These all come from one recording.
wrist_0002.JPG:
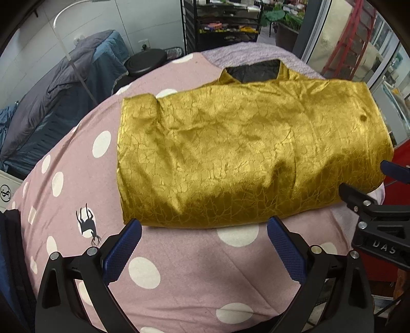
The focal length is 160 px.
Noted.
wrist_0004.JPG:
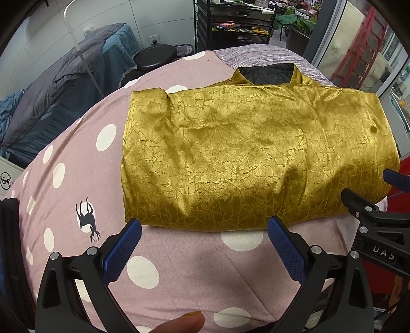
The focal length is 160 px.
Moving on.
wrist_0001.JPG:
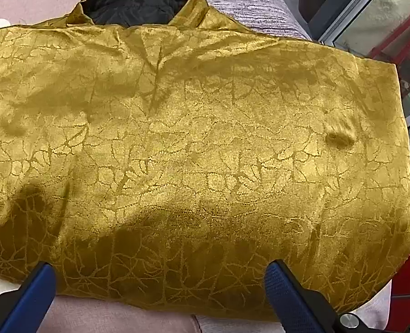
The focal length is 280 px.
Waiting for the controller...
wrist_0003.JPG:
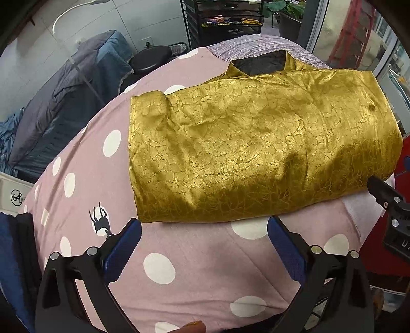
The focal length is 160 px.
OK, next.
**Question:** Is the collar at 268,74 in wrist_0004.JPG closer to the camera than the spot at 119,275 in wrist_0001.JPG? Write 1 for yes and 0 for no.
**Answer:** 0

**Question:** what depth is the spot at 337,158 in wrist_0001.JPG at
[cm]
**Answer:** 19.3 centimetres

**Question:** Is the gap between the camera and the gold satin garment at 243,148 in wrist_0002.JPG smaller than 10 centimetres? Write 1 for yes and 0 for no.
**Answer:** 0

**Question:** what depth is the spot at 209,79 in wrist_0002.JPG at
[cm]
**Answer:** 35.2 centimetres

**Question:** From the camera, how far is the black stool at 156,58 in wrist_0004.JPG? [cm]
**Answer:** 81.3 centimetres

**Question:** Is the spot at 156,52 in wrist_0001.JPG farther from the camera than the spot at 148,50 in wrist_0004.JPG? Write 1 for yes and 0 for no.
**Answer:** 0

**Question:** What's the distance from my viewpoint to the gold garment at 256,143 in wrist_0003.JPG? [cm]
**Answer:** 19.7 centimetres

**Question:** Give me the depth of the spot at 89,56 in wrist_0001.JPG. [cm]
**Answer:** 20.4 centimetres

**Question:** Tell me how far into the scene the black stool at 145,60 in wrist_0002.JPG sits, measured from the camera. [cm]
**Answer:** 83.4 centimetres

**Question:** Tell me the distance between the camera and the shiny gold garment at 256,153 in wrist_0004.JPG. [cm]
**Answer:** 19.3 centimetres

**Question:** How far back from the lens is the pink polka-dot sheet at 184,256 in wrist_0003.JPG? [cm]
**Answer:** 26.3 centimetres

